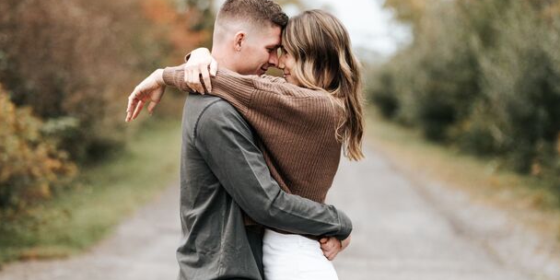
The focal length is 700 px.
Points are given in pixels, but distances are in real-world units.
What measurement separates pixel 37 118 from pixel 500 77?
32.0 feet

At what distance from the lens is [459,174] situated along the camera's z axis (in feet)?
52.6

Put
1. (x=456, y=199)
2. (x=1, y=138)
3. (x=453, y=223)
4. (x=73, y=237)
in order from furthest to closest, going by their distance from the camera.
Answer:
(x=456, y=199) > (x=453, y=223) > (x=73, y=237) > (x=1, y=138)

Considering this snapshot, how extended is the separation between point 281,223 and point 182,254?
469mm

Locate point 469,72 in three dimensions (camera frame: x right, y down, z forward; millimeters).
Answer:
(5512, -1972, 20255)

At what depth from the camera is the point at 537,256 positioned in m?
8.74

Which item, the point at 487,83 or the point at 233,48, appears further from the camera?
the point at 487,83

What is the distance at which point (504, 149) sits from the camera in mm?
16719

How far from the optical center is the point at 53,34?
435 inches

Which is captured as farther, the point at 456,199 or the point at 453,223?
the point at 456,199

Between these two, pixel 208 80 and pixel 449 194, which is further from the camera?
pixel 449 194

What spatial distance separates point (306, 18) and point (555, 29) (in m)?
12.3

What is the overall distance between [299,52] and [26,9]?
8.61 meters

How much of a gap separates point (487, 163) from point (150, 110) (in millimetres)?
16004

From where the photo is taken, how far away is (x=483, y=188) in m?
14.0

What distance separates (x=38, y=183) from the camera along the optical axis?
787cm

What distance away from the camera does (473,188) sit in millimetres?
14055

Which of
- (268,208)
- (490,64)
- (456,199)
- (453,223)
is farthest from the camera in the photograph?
(490,64)

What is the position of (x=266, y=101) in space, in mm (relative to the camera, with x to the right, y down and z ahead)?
(-49, -141, 2568)

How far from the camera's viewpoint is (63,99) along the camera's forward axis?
11.6 m

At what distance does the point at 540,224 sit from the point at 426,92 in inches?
487

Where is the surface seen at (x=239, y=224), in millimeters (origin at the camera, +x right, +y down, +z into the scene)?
(-154, 317, 2620)

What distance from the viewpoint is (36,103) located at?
11088 millimetres
